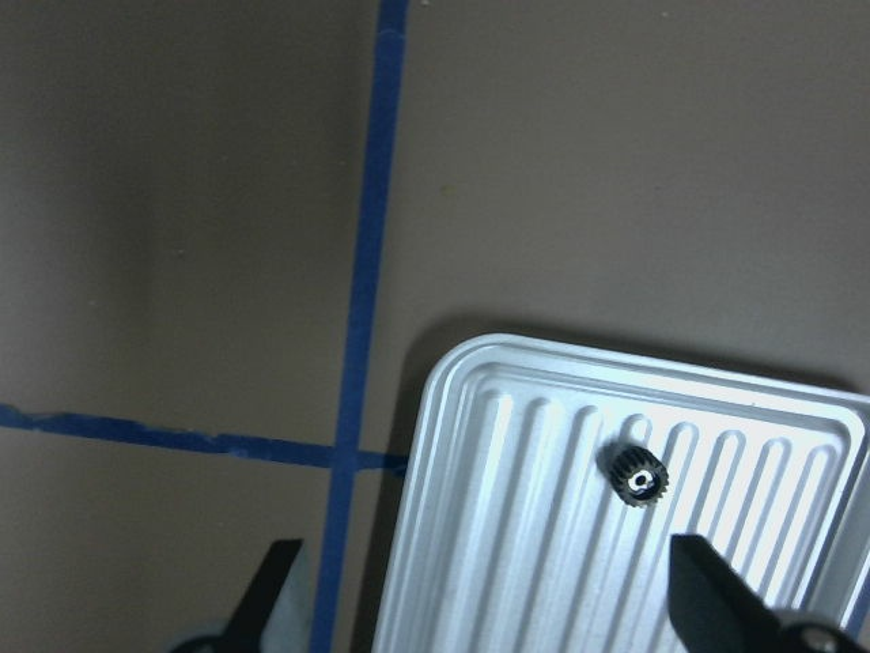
- Which way to the small black bearing gear from the tool tip, left or right?
- right
- How much farther forward along the approach axis is the small black bearing gear than the fingertips?
- 90 millimeters
